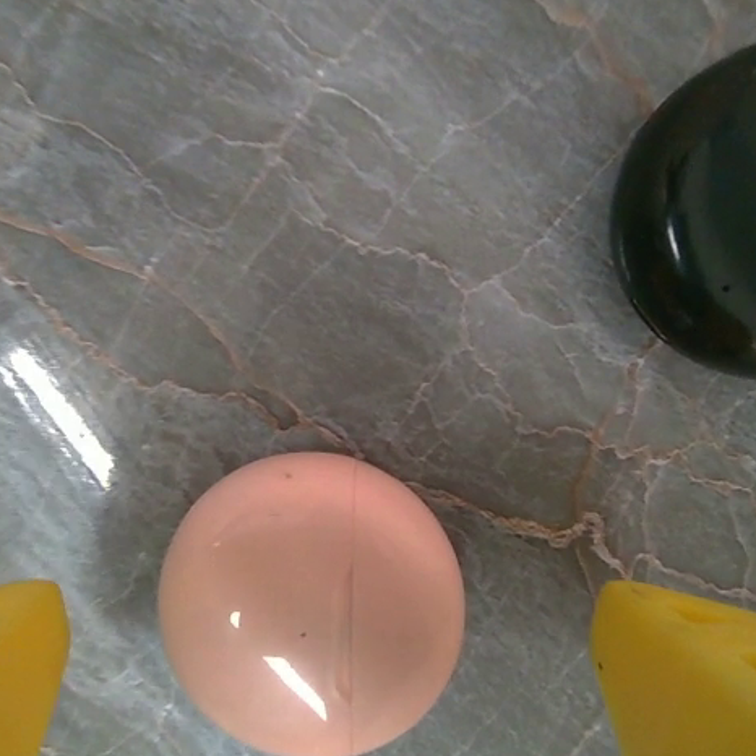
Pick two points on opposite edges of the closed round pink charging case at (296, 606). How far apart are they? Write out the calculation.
True span ~ 4.9 cm
Opposite edges: (159, 606), (464, 606)
Span in the image = 464 - 159 = 305 px
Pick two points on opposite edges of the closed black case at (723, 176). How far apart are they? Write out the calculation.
True span ~ 4.4 cm
Opposite edges: (723, 59), (723, 370)
Span in the image = 370 - 59 = 311 px
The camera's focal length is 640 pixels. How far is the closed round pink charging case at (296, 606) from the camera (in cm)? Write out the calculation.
Distance from the camera = focal length * true span / span in the image = 640 * 4.9 / 305 = 10.3 cm
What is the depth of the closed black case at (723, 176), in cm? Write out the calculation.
Distance from the camera = focal length * true span / span in the image = 640 * 4.4 / 311 = 9.1 cm
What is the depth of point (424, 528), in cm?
9.9
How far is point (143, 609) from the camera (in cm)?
11.8
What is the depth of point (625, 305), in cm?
10.7
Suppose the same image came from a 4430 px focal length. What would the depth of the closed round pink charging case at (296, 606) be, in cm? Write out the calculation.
Distance from the camera = focal length * true span / span in the image = 4430 * 4.9 / 305 = 71.2 cm
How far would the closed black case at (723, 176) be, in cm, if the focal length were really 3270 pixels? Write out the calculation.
Distance from the camera = focal length * true span / span in the image = 3270 * 4.4 / 311 = 46.3 cm
